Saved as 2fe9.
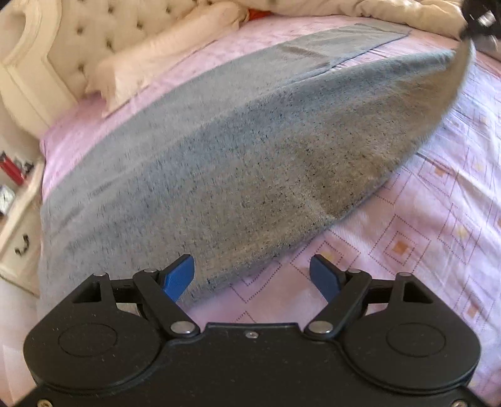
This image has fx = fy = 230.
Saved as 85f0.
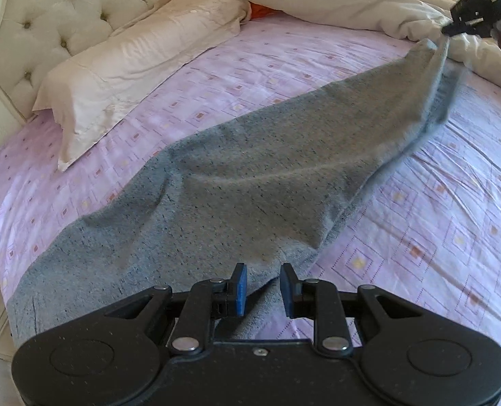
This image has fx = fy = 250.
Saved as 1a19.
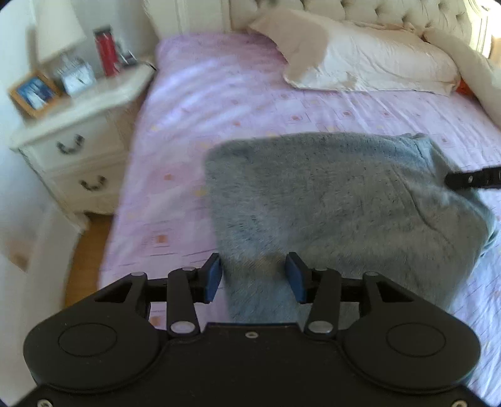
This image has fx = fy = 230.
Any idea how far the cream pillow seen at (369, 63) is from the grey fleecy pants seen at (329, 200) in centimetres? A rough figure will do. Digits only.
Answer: 46
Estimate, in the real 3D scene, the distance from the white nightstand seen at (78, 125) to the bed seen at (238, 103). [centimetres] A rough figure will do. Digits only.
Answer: 51
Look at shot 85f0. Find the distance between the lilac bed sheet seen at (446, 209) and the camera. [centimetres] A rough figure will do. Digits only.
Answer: 20
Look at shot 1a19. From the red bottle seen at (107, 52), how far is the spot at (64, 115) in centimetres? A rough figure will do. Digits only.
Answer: 24
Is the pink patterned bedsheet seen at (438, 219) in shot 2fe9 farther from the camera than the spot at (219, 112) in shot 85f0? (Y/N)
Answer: N.
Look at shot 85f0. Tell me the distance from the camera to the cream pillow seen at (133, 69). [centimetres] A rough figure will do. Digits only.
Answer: 45
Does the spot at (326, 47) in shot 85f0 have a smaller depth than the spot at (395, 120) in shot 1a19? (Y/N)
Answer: N.
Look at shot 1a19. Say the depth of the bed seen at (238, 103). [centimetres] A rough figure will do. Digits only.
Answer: 36
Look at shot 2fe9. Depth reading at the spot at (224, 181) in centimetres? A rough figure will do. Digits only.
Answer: 21
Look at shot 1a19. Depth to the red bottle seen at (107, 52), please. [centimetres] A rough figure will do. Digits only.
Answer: 50
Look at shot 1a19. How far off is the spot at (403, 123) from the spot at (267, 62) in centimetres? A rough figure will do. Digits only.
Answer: 37
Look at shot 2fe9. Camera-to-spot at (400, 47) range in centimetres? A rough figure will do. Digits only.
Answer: 29
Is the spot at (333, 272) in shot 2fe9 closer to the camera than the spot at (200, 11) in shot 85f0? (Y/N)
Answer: Y.
